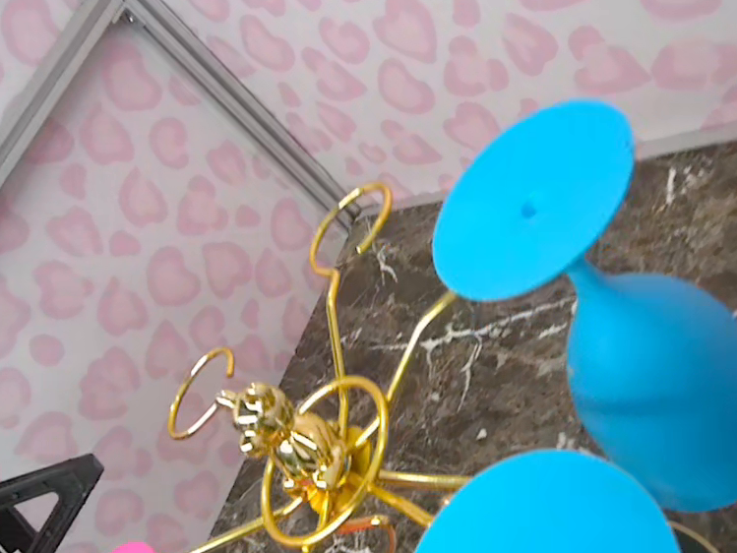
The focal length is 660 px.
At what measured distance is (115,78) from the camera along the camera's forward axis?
851 mm

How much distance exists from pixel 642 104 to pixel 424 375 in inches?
12.81

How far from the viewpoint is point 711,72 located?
60.0 centimetres

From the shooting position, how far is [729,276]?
1.688 feet

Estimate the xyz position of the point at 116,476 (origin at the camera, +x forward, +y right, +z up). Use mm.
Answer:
(810, -311, -235)

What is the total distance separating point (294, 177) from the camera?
0.98 metres

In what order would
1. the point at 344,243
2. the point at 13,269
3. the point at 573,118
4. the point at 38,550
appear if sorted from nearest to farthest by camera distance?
the point at 573,118, the point at 38,550, the point at 13,269, the point at 344,243

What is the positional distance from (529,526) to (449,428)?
0.48 metres

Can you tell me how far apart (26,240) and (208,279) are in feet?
0.71

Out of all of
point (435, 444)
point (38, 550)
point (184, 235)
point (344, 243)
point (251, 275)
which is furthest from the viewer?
point (344, 243)

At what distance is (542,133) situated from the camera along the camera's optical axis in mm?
241

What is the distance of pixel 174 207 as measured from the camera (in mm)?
887

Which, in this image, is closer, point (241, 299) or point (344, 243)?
point (241, 299)

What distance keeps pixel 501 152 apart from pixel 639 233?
405 millimetres

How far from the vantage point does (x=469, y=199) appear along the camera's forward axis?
24.9 cm

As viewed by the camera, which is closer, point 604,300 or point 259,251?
point 604,300

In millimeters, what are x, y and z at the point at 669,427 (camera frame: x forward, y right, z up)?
(254, 122, -57)

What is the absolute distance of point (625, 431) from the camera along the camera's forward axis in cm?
26.3

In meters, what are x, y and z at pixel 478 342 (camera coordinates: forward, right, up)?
(0.666, 0.113, -0.066)

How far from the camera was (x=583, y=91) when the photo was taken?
0.68m

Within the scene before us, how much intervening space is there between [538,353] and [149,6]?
60.1cm

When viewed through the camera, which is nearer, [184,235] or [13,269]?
[13,269]

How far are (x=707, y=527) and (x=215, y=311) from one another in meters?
0.67
